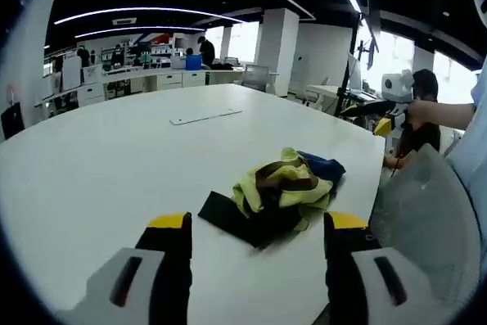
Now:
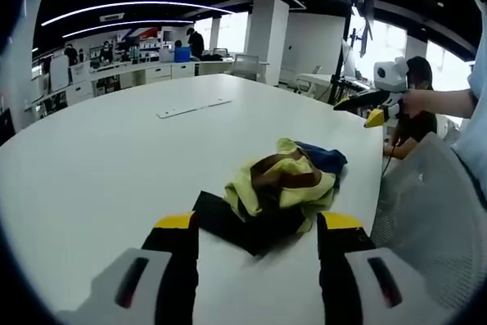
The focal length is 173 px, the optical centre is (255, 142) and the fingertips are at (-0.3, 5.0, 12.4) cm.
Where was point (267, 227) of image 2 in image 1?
[268, 223]
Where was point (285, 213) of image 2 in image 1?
[283, 212]
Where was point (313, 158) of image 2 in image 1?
[312, 166]
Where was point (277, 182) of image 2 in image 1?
[278, 185]
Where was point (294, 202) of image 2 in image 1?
[292, 203]
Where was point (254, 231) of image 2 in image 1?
[257, 226]
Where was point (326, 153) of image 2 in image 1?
[325, 162]
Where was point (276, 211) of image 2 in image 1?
[276, 210]
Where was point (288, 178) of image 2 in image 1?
[288, 183]
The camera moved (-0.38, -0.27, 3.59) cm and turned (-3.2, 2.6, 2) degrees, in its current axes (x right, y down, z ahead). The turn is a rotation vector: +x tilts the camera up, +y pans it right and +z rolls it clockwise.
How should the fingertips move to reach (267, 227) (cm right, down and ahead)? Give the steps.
In image 1: (268, 223)
Lens distortion: small
Corrected for the turn = (268, 223) rotated by (3.2, -2.6, -2) degrees = (262, 211)
Shift in y = 211 − 227 = -16 px
Pixels from centre = 211 − 142 = 69 px
Depth = (focal length × move down − pixels from centre × move ahead) / shift = (173 × (-0.27) − 69 × 3.59) / (-16) = (-46.71 − 247.71) / (-16) = -294.42 / (-16) = 18.4 cm
Right of the camera ≈ 1.4 cm
Down from the camera ≈ 9.9 cm
From the fingertips = (right, down, depth) − fingertips = (1.4, 9.9, 18.4) − (-0.3, 5.0, 12.4) = (1.7, 4.9, 6.0) cm
Would the fingertips close on that exact spot? no
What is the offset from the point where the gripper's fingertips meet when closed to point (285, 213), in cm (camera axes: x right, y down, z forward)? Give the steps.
In image 1: (283, 212)
Lens distortion: small
Corrected for the turn = (283, 212) rotated by (3.2, -2.6, -2) degrees = (277, 200)
Shift in y = 200 − 213 = -13 px
Pixels from centre = 200 − 142 = 58 px
Depth = (focal length × move down − pixels from centre × move ahead) / shift = (173 × (-0.27) − 58 × 3.59) / (-13) = (-46.71 − 208.22) / (-13) = -254.93 / (-13) = 19.6 cm
Right of the camera ≈ 3.6 cm
Down from the camera ≈ 8.7 cm
From the fingertips = (right, down, depth) − fingertips = (3.6, 8.7, 19.6) − (-0.3, 5.0, 12.4) = (3.9, 3.7, 7.2) cm
Would the fingertips close on that exact spot? no
